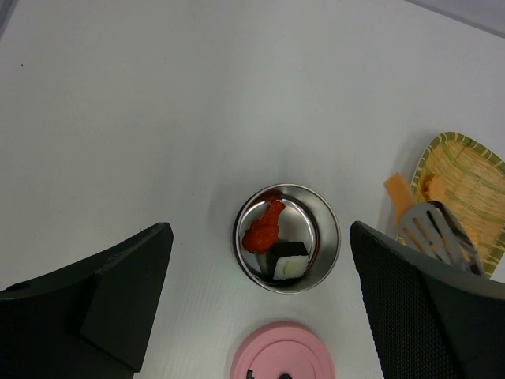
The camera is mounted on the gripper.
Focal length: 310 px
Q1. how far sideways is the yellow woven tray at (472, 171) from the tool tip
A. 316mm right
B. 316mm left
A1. A

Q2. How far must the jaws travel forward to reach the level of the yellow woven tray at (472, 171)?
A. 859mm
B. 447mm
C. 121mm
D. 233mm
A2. D

